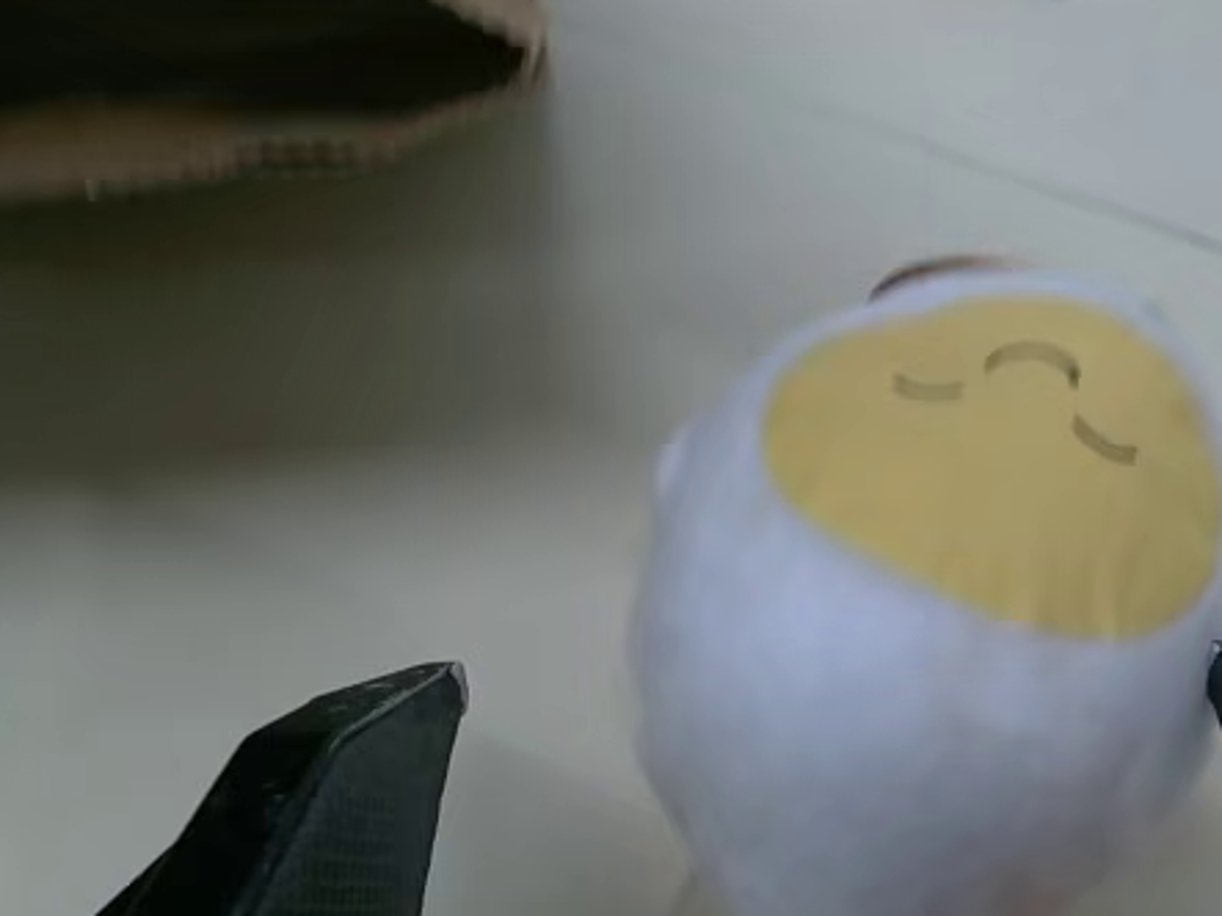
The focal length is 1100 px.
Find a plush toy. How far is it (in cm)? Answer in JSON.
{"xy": [933, 602], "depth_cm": 8.8}
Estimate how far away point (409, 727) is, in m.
0.088
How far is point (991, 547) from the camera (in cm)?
9.2
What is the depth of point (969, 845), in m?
0.086
